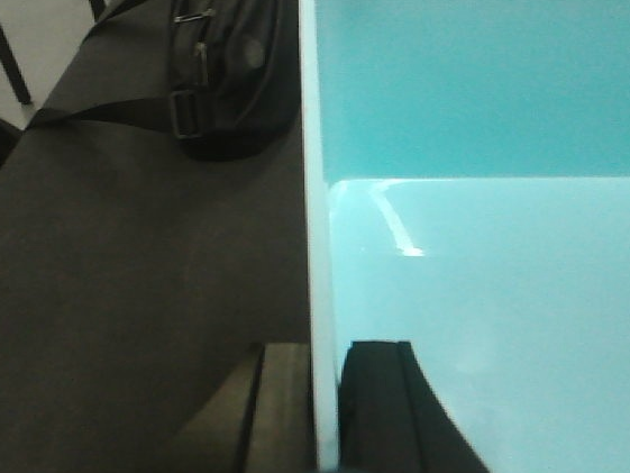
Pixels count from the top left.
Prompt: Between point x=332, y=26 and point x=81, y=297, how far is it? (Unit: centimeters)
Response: I get 39.7cm.

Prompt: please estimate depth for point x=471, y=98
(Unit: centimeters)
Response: About 19.6cm.

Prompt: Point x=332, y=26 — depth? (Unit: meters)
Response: Depth: 0.164m.

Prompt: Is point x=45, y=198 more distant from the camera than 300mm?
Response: Yes.

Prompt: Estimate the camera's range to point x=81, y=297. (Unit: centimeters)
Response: 48.4cm.

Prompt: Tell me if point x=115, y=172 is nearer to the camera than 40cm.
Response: No.

